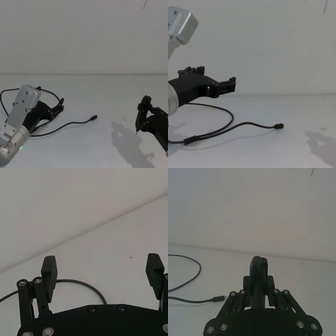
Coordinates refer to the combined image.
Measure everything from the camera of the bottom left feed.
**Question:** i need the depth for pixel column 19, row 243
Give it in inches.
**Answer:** about 18.6 inches

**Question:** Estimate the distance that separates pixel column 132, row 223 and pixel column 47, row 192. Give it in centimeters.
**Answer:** about 25.2 centimeters

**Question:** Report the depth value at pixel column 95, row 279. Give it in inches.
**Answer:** about 15.6 inches

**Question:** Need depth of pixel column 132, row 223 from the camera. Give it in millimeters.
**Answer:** about 566 millimeters

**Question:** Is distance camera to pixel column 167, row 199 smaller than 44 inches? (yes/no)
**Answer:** yes

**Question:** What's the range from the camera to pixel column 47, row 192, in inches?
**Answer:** about 17.7 inches

